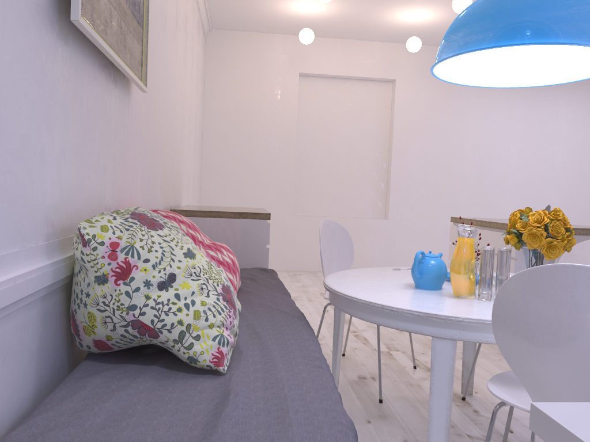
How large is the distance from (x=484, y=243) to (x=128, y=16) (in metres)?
2.82

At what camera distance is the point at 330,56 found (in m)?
6.35

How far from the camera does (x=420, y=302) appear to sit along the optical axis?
173 cm

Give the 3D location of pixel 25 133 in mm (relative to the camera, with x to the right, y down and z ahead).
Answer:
(-617, -201, 1169)

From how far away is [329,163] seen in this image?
6564mm

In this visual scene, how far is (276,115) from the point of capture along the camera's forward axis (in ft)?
20.7

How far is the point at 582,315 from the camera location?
1197 millimetres

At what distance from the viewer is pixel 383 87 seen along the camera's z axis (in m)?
6.58

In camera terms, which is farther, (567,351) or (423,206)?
(423,206)

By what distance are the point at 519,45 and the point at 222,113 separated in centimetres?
515

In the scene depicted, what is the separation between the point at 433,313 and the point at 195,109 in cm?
416

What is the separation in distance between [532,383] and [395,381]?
1.48 m

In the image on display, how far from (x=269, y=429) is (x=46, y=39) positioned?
1.07m

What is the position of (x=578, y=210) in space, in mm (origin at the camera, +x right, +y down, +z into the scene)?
(3777, -142, 6815)

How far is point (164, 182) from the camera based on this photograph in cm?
332

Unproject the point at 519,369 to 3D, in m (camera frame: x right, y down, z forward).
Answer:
(0.59, 0.39, 1.34)

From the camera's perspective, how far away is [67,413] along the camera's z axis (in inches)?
43.5

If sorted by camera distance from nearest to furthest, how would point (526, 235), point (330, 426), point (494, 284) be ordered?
point (330, 426) < point (526, 235) < point (494, 284)

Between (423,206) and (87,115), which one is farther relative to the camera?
(423,206)

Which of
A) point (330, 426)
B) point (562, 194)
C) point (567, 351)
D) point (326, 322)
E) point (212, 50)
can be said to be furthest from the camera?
point (562, 194)

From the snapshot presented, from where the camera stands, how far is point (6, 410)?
1128mm

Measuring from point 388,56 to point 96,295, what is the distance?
229 inches

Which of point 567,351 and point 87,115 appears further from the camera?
point 87,115
